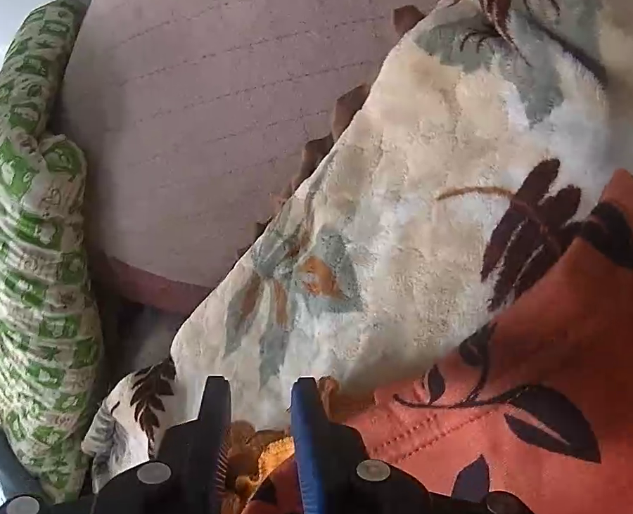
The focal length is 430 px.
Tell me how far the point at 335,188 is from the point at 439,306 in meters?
0.108

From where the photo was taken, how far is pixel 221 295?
0.353m

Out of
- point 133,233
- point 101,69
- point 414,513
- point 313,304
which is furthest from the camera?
point 133,233

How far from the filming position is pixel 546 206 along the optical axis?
6.32 inches

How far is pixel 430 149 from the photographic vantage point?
0.714 feet

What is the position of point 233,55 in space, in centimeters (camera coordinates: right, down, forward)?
(-5.6, -14.7, 28.7)

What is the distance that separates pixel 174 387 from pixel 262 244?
0.183m

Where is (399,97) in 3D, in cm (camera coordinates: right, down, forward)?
(4.8, -8.8, 22.8)

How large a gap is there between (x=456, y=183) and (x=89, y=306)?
14.86 inches

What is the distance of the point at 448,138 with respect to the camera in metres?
0.210

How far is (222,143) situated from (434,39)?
0.188 meters

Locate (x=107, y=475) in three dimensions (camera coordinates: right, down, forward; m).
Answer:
(-0.273, 0.296, 0.480)

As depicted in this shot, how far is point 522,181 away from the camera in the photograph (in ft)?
0.566

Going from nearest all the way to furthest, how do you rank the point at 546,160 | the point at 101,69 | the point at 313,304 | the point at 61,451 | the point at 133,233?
1. the point at 546,160
2. the point at 313,304
3. the point at 101,69
4. the point at 133,233
5. the point at 61,451

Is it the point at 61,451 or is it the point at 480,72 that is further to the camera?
the point at 61,451

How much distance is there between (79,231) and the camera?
1.177 ft

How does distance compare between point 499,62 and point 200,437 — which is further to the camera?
point 499,62

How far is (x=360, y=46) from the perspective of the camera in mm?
278

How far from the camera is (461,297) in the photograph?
18.7 cm

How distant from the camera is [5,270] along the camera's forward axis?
32.5 cm

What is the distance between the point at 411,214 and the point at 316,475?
16.3cm

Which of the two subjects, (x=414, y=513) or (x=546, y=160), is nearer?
(x=414, y=513)

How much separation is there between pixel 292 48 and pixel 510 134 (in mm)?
172
